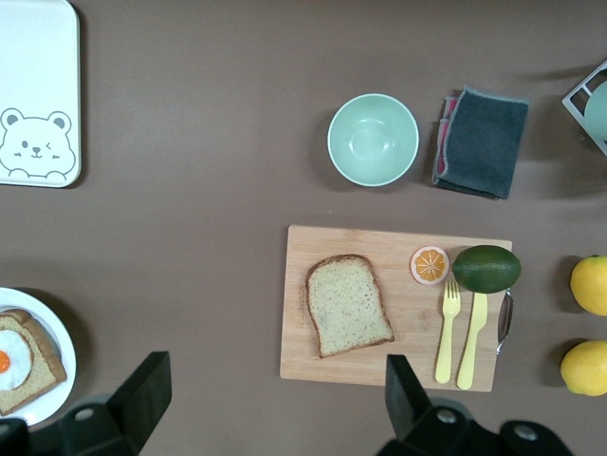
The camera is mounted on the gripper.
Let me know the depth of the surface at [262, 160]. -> The camera is 21.4 inches from the surface at [262, 160].
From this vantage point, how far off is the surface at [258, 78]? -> About 20.9 inches.
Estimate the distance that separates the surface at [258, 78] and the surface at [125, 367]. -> About 19.5 inches, straight-line.
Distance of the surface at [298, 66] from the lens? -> 20.8 inches or so.
